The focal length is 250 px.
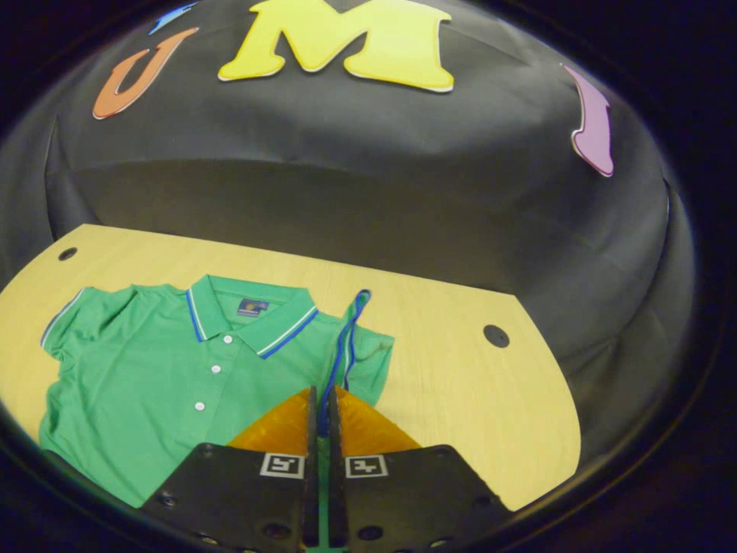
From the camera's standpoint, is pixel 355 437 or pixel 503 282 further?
pixel 503 282

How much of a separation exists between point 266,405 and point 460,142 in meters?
0.406

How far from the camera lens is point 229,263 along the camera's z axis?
13.63 inches

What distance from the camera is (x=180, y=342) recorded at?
7.81 inches

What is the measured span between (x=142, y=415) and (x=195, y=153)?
0.399 meters

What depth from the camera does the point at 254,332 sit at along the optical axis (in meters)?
0.242

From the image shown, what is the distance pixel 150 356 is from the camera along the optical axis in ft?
0.551

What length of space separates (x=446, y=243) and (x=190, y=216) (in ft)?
1.452

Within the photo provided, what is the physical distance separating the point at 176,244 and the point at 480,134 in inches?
20.95

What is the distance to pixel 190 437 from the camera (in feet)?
0.414

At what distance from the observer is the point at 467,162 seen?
0.284 meters

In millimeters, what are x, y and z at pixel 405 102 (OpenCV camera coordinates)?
(61, -252, 239)

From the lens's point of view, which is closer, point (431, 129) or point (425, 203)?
point (431, 129)

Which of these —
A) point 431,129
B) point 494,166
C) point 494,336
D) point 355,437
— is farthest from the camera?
point 494,336

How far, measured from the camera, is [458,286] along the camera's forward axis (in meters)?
0.453

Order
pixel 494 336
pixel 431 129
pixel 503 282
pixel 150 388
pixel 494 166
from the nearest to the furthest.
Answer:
pixel 150 388
pixel 431 129
pixel 494 166
pixel 494 336
pixel 503 282

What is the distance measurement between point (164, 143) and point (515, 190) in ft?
1.825

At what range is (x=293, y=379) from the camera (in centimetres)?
21.2

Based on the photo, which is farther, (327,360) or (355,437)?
(327,360)

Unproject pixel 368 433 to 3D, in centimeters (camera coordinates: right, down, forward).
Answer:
(0.4, 7.7, 8.7)

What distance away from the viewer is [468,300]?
420mm

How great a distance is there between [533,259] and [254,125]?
0.523 m

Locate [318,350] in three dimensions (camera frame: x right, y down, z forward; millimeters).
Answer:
(-52, 91, 252)
